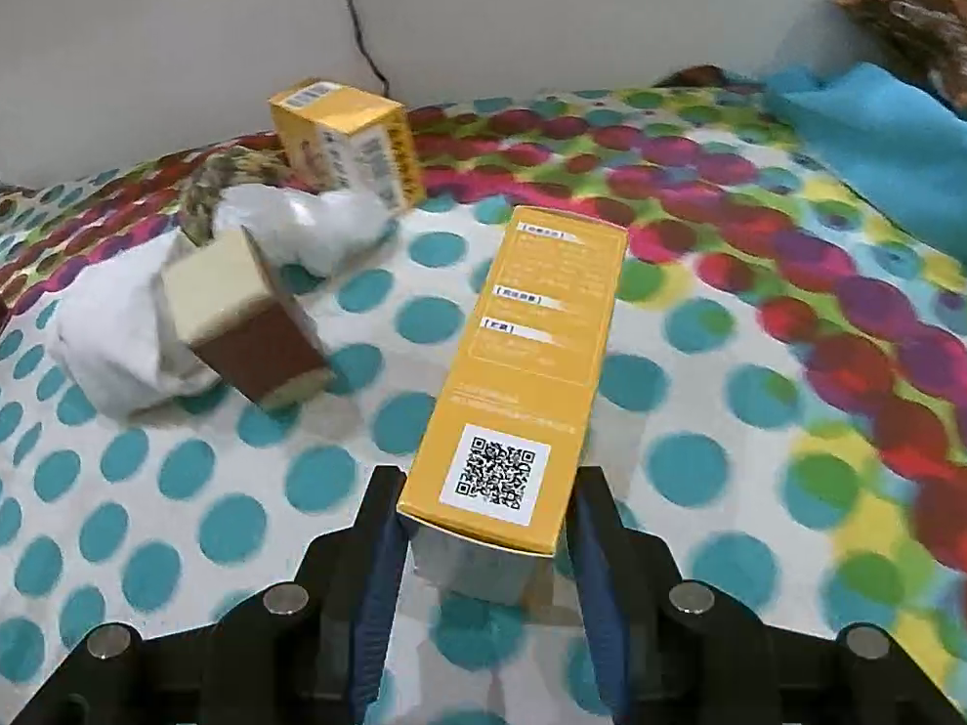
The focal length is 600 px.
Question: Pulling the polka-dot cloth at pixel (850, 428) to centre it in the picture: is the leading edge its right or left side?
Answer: left

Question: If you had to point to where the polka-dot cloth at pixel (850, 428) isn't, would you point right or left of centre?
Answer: left

